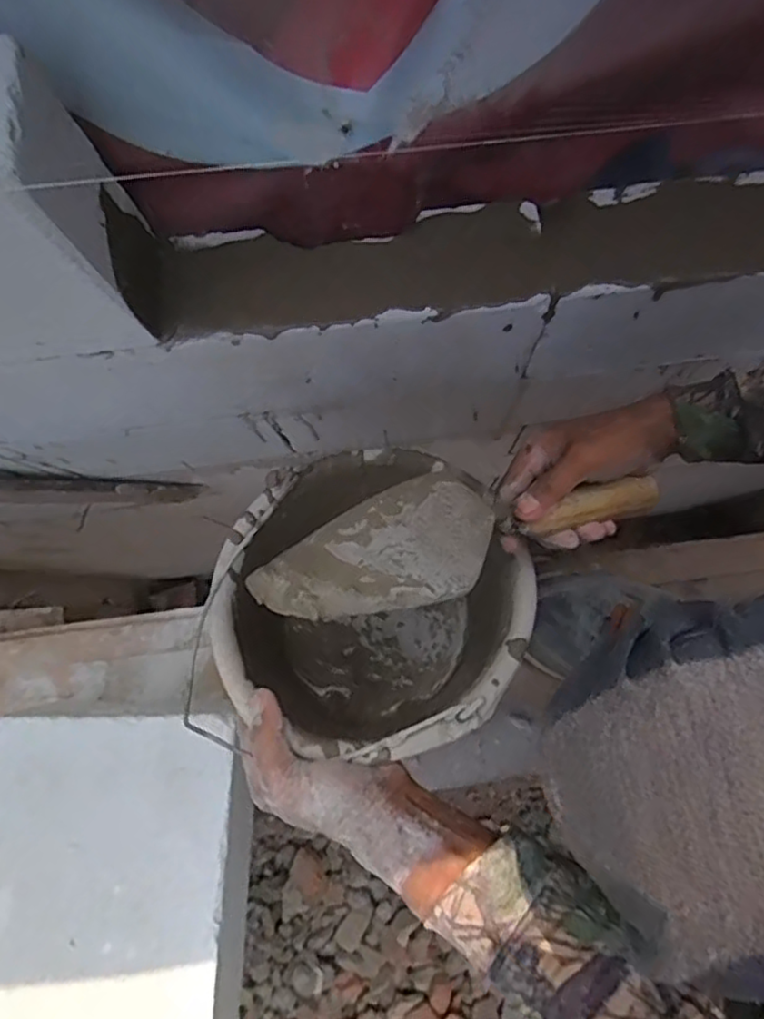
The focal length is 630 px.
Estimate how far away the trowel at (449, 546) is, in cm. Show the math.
Opposite edges: (246, 587), (657, 489)
Actual span ≈ 28.2 cm
Span in pixels = sqrt((657 - 246)^2 + (587 - 489)^2) = 423 px
Depth = focal length * actual span / span in pixels = 630 * 28.2 / 423 = 42.0 cm
